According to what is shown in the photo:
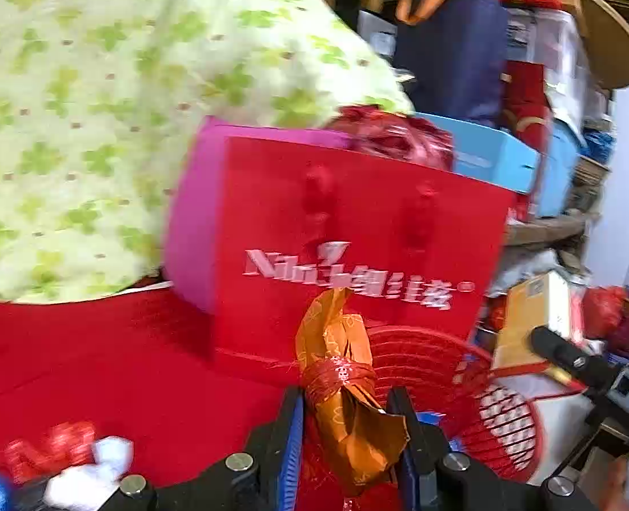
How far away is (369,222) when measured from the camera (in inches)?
15.73

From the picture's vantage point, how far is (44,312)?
582mm

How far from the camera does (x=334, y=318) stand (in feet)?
0.404

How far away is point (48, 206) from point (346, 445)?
3.249ft

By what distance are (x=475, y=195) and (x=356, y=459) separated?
1.181ft

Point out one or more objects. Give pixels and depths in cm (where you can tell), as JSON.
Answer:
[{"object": "green-patterned quilt", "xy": [86, 115], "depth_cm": 76.9}, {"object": "red cloth", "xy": [57, 360], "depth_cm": 45.6}, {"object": "red gift bag", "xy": [343, 234], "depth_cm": 41.0}, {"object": "red mesh basket", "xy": [503, 411]}, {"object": "crumpled orange wrapper", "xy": [343, 371], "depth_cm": 10.6}]

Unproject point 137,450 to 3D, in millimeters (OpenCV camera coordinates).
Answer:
(-219, 223, 334)

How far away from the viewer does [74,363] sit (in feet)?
1.503

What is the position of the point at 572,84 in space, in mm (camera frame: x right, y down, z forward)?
(765, -569, 768)

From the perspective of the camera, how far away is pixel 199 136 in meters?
0.698

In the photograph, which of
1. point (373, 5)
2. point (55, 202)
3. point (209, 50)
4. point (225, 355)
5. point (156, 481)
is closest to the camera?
point (156, 481)

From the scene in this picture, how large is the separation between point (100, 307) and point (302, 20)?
0.769 meters

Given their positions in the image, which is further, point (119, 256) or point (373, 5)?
point (373, 5)

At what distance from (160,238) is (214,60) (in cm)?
48.2

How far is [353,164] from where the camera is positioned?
379 mm

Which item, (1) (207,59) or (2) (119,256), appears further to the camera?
(2) (119,256)

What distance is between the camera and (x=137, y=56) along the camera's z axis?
796mm

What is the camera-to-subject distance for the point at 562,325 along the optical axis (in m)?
0.181
